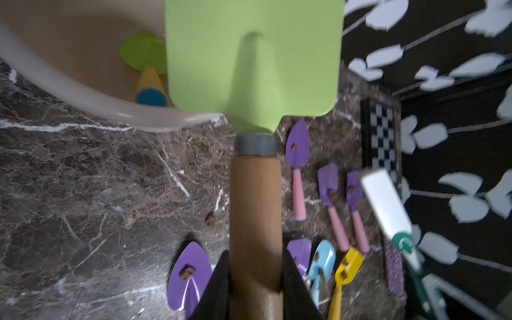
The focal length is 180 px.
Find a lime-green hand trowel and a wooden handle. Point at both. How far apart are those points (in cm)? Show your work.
Lime-green hand trowel: pixel (253, 54), depth ≈ 7.3 cm
Wooden handle: pixel (255, 198), depth ≈ 6.8 cm
Difference across the image ≈ 5.4 cm
Depth difference = 7.3 − 6.8 = 0.5 cm
Straight-line distance = √(difference across the image² + depth difference²) = √(5.4² + 0.5²) = 5.4 cm
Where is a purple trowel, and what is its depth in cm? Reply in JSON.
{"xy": [297, 142], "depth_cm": 42.5}
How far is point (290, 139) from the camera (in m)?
0.416
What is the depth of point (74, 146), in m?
0.246
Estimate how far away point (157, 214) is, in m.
0.285
